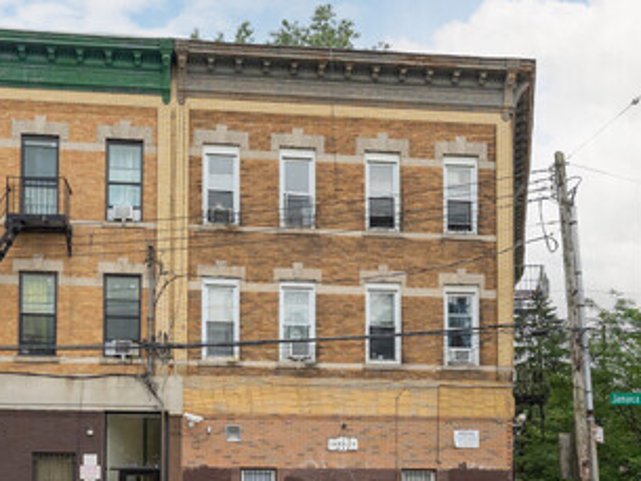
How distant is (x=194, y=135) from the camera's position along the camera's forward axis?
24703 millimetres

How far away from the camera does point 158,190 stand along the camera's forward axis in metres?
24.5

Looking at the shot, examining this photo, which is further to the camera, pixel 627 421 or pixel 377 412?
pixel 627 421

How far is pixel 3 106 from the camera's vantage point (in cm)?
2424

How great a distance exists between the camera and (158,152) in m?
24.6

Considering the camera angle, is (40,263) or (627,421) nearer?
(40,263)

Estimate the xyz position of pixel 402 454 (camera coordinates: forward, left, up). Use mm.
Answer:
(24289, -1871, -4896)

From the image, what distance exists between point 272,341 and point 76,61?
7788 millimetres

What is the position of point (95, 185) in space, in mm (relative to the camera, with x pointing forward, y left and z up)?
(24263, 5033, 1214)

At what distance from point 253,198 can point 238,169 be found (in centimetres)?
76

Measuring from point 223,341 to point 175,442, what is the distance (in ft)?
8.19

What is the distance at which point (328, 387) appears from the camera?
24.3 meters

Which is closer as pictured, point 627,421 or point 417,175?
point 417,175

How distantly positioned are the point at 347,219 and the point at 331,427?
4.80 m

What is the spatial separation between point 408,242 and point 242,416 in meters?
5.56

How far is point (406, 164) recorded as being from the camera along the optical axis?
83.0 ft

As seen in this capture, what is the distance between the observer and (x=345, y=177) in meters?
25.1

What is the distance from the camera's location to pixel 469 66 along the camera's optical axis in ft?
83.0

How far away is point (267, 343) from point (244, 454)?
9.27 ft

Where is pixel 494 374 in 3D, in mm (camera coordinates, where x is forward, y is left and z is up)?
(24857, -4066, -3135)

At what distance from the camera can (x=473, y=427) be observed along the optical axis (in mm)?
24592
